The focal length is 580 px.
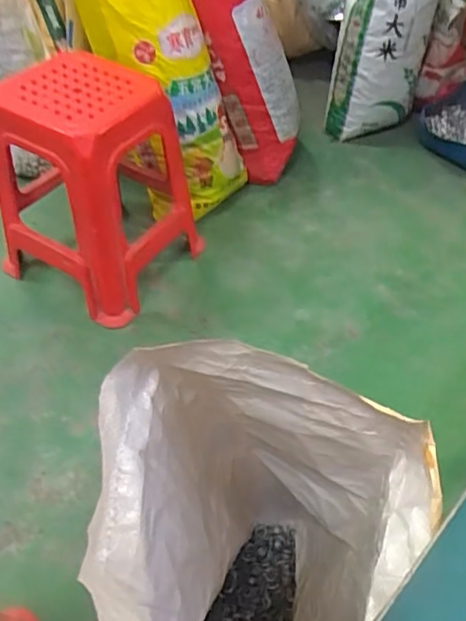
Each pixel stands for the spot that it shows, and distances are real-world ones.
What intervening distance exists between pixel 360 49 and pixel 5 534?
1.772m

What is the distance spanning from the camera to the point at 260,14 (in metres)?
1.684

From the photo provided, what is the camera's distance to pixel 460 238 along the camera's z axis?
1.782m

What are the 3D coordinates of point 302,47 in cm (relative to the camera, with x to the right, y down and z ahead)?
(30.5, -114.1, 255.4)

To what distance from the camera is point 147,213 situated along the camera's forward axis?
1818 millimetres

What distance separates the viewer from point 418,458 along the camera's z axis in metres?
0.503

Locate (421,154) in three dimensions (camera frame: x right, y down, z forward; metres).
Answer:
(0.690, -0.569, 2.107)

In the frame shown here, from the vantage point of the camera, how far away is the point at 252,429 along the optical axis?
66.8 centimetres

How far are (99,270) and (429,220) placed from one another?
40.39 inches

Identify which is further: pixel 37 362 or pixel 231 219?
pixel 231 219

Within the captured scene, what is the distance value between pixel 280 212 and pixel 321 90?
0.855 meters

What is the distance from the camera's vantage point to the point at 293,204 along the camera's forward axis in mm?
1865

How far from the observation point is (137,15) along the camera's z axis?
60.09 inches

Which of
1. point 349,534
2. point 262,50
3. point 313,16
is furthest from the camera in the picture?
point 313,16

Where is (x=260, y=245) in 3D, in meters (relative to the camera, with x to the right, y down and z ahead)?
(0.084, -0.195, 1.753)

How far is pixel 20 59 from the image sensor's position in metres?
1.991

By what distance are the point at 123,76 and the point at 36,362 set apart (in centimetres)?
70.3

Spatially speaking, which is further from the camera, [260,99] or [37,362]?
[260,99]

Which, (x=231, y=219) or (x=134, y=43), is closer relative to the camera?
(x=134, y=43)

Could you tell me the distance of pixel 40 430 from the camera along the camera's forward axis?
4.150 feet

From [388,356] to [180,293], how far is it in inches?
23.05

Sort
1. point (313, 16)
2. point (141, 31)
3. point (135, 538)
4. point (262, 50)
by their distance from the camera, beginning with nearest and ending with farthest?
point (135, 538)
point (141, 31)
point (262, 50)
point (313, 16)

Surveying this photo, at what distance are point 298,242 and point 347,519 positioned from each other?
1130 millimetres
